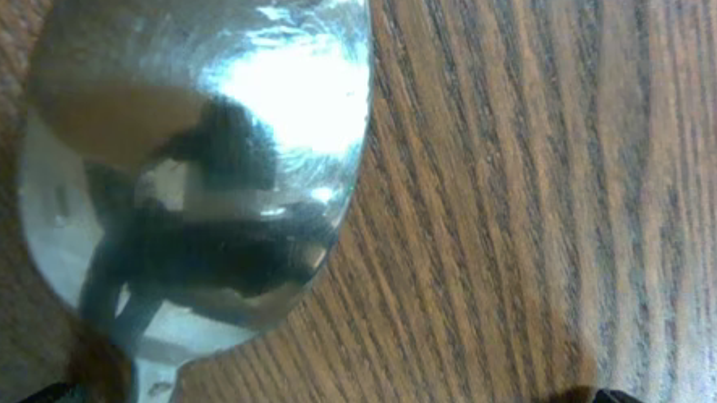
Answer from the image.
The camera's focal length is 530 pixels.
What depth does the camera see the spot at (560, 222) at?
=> 0.085 m
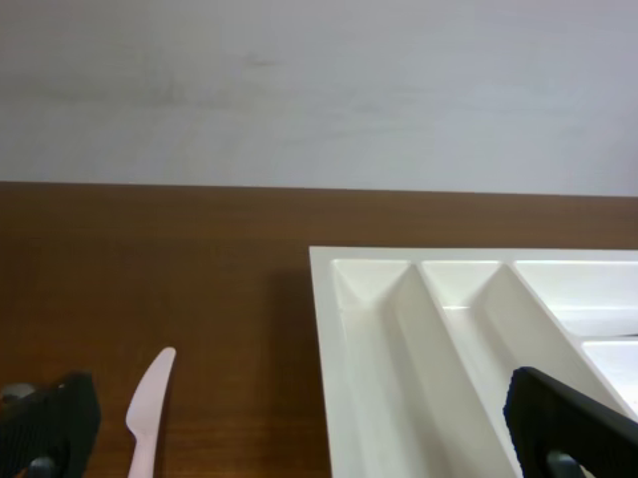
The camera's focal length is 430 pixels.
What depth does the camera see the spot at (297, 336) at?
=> 0.351 m
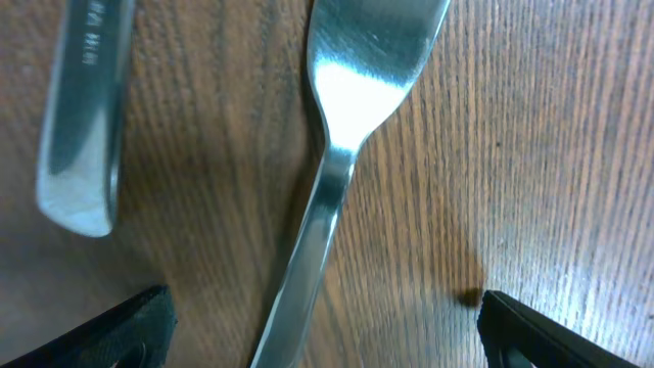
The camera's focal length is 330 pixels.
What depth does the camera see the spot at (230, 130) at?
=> 0.079 m
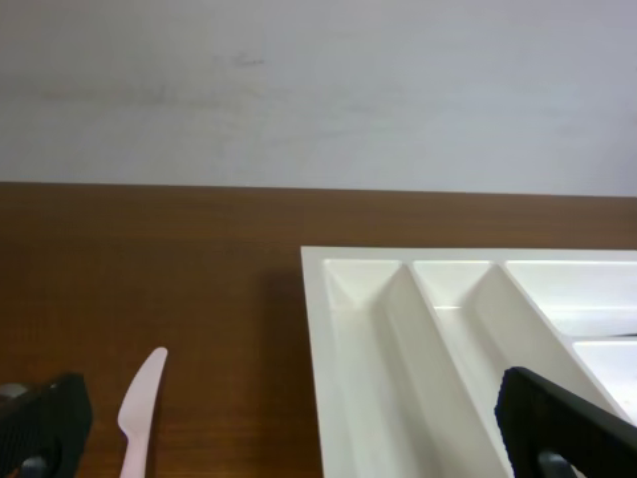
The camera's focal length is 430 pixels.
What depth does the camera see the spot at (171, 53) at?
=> 0.522 m
